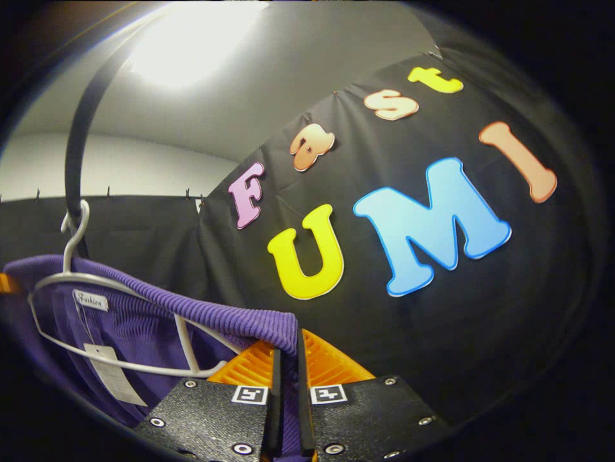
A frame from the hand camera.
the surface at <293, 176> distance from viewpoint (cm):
81
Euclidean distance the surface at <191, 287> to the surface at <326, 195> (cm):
93
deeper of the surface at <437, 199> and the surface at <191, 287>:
surface at <191, 287>
